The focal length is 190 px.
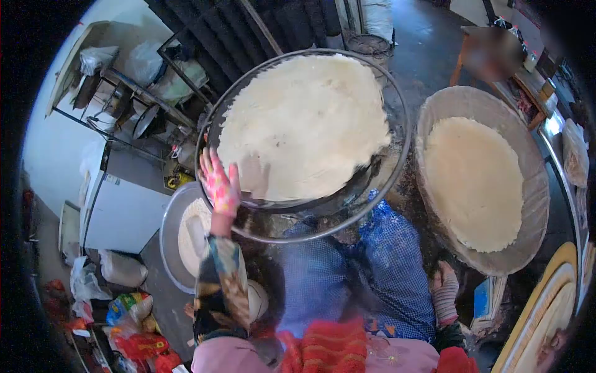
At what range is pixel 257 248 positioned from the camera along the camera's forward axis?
1021 millimetres

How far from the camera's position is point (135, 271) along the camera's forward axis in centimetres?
115.5

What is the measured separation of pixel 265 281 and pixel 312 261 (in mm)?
548

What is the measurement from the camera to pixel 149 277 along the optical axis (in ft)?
4.08

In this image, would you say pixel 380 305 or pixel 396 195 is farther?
pixel 396 195

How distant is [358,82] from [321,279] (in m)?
0.61

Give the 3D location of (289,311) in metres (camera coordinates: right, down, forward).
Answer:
(-0.057, 0.305, 0.451)

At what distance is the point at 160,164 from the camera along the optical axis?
41.68 inches

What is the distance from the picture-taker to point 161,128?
1031 millimetres

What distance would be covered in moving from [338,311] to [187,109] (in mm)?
1472

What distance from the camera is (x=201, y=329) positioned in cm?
21.3

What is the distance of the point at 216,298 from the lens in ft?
0.92

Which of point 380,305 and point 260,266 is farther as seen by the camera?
point 260,266

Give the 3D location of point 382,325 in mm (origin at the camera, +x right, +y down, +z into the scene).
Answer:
(153, 272, 323)

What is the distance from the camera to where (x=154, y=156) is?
1037mm

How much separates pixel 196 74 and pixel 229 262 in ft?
4.47

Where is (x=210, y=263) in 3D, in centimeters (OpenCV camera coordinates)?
(-19.1, 12.3, 31.0)

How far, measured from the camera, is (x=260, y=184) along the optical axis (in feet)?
1.72

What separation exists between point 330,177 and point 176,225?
3.027ft

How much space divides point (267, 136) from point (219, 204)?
0.28 meters
